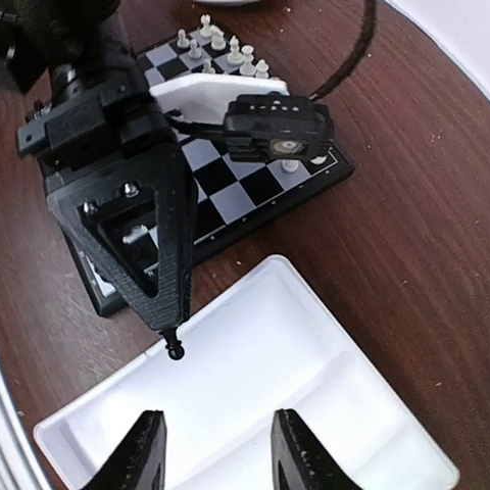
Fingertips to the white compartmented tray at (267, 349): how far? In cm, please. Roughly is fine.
I'd put it at 20 centimeters.
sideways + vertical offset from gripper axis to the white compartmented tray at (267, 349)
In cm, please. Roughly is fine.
Move 4 centimeters right and 11 centimeters down.
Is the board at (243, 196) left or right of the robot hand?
My answer: right.
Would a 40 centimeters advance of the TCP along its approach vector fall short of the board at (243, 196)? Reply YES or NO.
NO
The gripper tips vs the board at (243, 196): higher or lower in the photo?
The gripper tips are lower in the photo.
